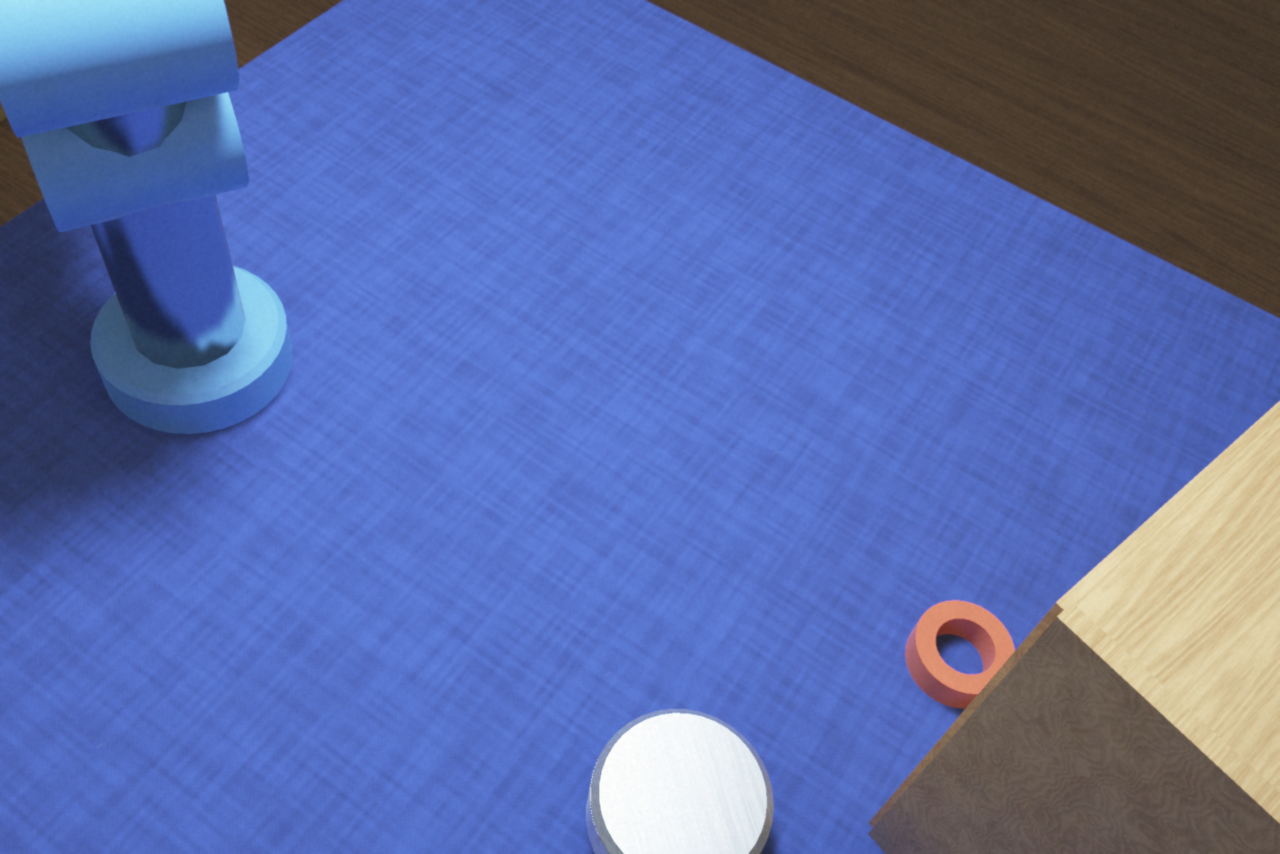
depth of the spot at (486,343)
Around 729 millimetres
Guess how far the spot at (1125,525) is from the lens.
Around 702 millimetres
How much distance separates the camera from the spot at (178,425)?
Around 657 millimetres
Estimate depth: the spot at (38,712).
Around 569 millimetres
Estimate depth: the spot at (1277,241).
Around 2071 millimetres
depth check: the spot at (1178,164) vs the spot at (382,674), which is farther
The spot at (1178,164)
